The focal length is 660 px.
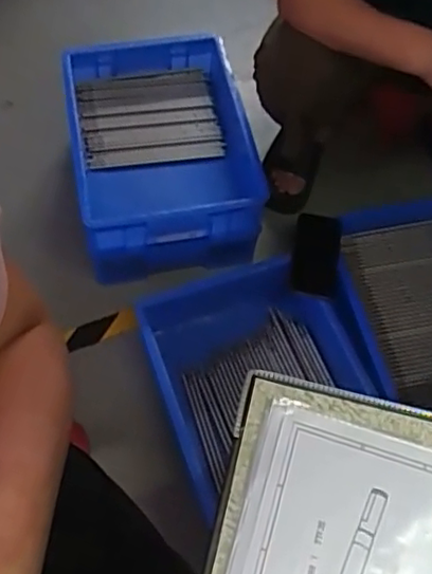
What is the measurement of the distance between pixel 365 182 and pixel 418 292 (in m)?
0.315

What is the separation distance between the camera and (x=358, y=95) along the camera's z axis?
1.174m

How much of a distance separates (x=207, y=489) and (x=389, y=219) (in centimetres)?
56.9

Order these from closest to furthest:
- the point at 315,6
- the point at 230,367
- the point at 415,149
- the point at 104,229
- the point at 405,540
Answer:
the point at 405,540
the point at 315,6
the point at 104,229
the point at 230,367
the point at 415,149

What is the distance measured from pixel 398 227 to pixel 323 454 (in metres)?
0.984

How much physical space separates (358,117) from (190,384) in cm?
59.8

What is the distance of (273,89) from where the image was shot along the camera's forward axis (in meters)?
0.994

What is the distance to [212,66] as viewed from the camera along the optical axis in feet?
3.797

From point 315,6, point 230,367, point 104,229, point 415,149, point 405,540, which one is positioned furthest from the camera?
point 415,149

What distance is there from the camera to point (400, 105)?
1211 millimetres

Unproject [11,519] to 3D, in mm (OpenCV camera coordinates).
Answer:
(-78, 88, 257)

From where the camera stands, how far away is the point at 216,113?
1157mm

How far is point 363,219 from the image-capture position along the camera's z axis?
1180 millimetres

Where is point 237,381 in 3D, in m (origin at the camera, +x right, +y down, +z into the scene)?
(0.036, 0.157, 1.131)

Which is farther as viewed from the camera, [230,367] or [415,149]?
[415,149]

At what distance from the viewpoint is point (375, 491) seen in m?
0.256

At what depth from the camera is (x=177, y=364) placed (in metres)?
1.133

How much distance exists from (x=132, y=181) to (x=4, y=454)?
0.848 meters

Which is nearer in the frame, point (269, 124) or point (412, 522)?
point (412, 522)

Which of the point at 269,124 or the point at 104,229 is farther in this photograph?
the point at 269,124

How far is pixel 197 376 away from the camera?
112.4 centimetres

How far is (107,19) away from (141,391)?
2.461 ft

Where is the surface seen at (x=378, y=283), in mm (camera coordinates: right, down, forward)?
(278, -7, 1155)
